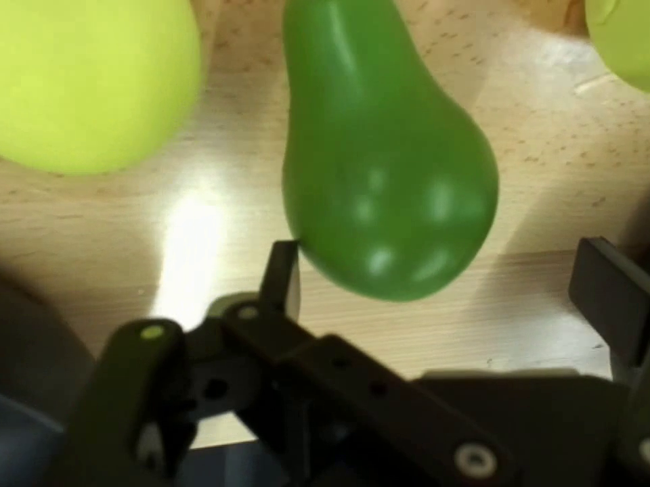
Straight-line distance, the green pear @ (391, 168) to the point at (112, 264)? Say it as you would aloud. Twelve centimetres
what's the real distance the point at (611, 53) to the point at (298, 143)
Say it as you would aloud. Nine centimetres
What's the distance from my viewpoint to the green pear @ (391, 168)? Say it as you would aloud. Twelve centimetres
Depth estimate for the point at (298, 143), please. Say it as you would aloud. Fourteen centimetres
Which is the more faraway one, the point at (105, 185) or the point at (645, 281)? The point at (105, 185)
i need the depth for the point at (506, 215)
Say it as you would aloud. Twenty centimetres
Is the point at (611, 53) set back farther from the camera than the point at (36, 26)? Yes
